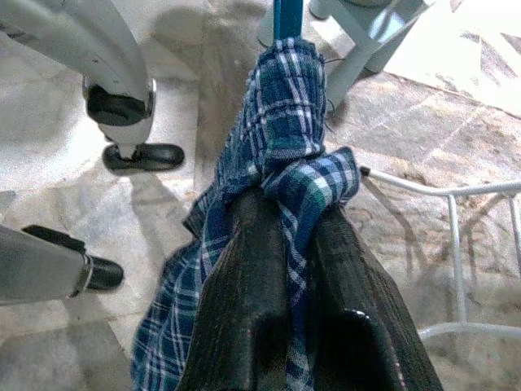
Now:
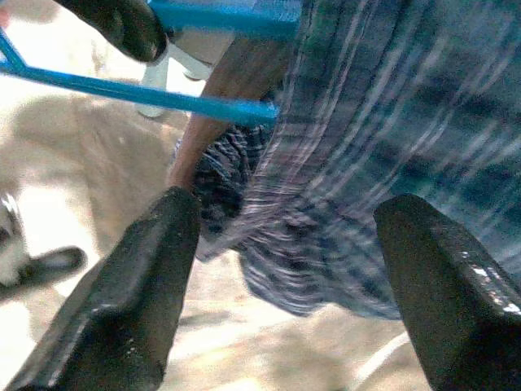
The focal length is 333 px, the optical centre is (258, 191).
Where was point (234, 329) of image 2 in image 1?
hidden
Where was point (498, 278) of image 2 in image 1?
on the gripper
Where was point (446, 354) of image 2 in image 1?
on the gripper
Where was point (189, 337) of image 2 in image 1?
hidden
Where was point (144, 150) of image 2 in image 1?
hidden
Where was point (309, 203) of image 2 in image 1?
moved
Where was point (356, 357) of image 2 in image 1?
hidden
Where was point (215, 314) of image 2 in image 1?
hidden
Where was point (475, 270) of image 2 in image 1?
on the gripper
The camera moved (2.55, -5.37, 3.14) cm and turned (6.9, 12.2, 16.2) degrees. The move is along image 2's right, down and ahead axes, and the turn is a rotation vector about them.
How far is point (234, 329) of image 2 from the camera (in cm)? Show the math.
Match in image 1: hidden, so can't triangulate
Depth ≈ 77.4 cm
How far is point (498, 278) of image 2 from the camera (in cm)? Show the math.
Match in image 1: it moves with the camera, so can't triangulate
Depth ≈ 6.1 cm
